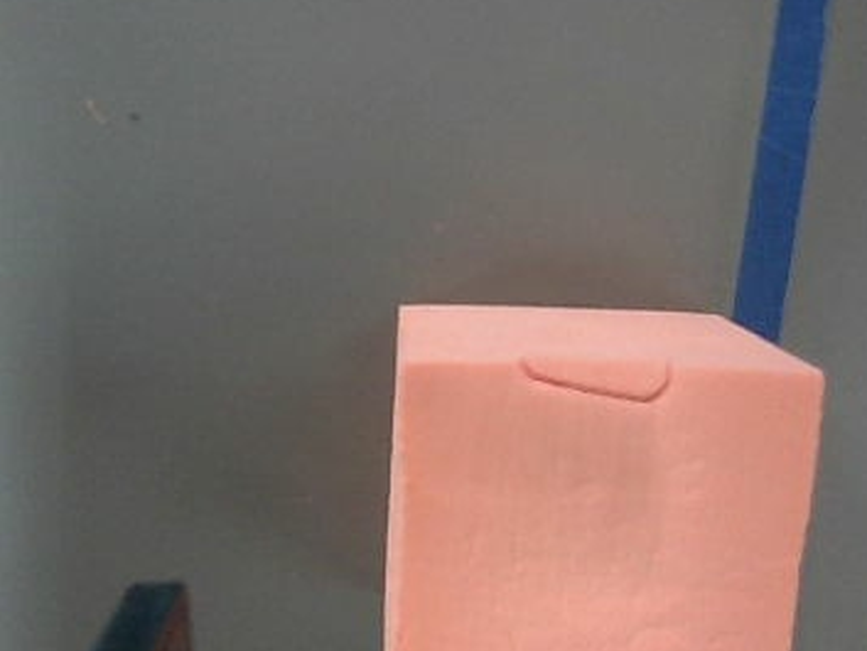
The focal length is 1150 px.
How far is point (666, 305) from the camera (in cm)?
22.2
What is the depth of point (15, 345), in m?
0.220
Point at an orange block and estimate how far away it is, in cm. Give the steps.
Location: (602, 470)
Opposite edges: (388, 527), (801, 543)
Apparent size = sqrt((801 - 388)**2 + (543 - 527)**2) = 413 px
True size ~ 6.0 cm
Depth = focal length * true size / apparent size = 1150 * 6.0 / 413 = 16.7 cm
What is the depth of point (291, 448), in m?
0.225
